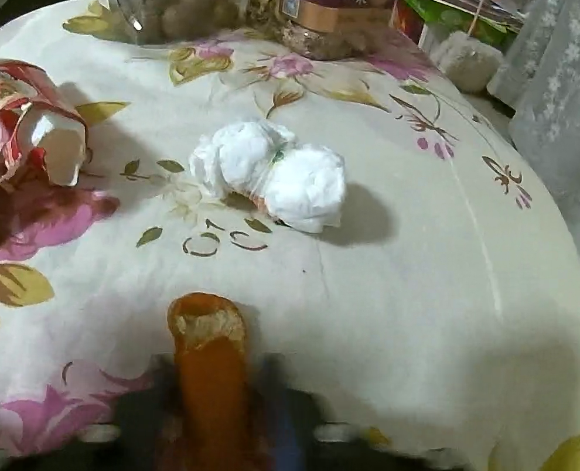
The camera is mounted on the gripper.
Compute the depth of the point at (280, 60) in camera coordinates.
0.233 metres
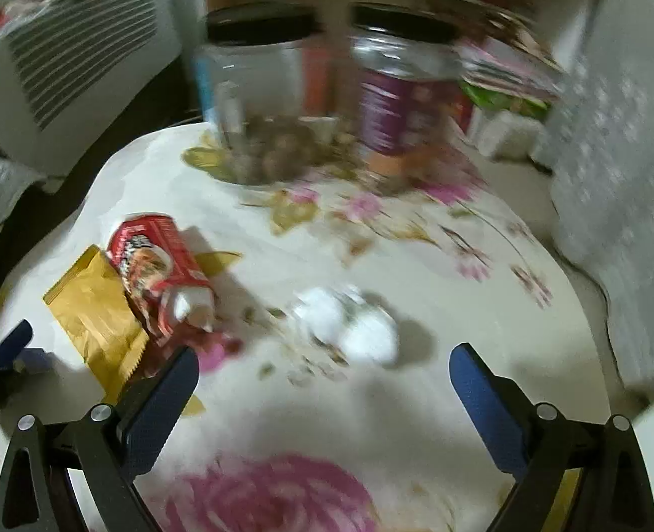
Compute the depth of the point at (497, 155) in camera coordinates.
0.772 metres
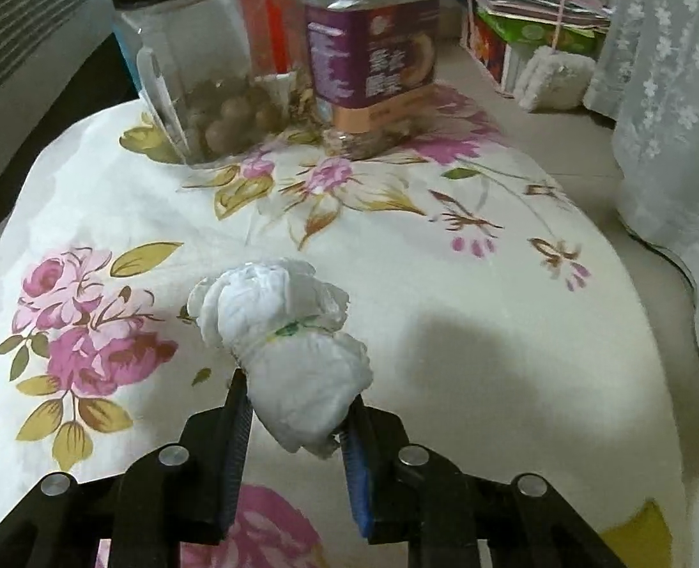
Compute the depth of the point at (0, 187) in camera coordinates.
0.406 metres
